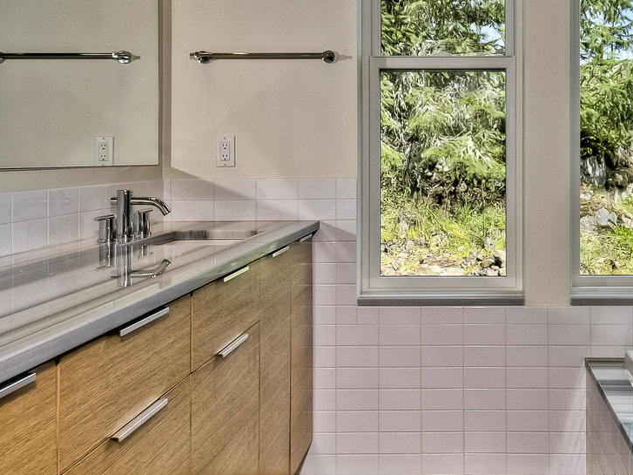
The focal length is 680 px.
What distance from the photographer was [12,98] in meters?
1.77

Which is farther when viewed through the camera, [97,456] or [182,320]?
[182,320]

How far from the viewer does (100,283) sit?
1334 millimetres

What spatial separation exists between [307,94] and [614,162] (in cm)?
111

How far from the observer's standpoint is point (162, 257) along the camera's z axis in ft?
5.41

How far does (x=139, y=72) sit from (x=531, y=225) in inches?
54.3

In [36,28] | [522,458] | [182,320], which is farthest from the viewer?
[522,458]

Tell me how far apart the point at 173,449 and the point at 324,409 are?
1.14 meters

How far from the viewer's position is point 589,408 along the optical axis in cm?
219

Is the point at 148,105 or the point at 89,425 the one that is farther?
the point at 148,105

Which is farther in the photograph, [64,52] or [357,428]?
[357,428]

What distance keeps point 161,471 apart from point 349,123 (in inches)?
52.8

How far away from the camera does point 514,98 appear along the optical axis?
7.46 feet

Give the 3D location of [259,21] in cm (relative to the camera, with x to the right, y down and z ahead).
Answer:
(-19, -75, 237)

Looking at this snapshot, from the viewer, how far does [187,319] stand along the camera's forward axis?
1.40 m

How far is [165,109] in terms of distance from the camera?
248cm

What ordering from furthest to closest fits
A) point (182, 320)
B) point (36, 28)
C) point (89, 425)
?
point (36, 28)
point (182, 320)
point (89, 425)

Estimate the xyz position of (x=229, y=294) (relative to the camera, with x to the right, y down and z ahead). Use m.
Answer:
(-0.18, 0.12, 1.61)

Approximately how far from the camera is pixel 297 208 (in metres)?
2.42

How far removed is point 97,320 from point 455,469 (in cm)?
165

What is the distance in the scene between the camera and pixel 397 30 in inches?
92.6

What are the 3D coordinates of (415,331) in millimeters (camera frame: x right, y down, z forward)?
(345, 316, 2337)

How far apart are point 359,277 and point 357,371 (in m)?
0.32
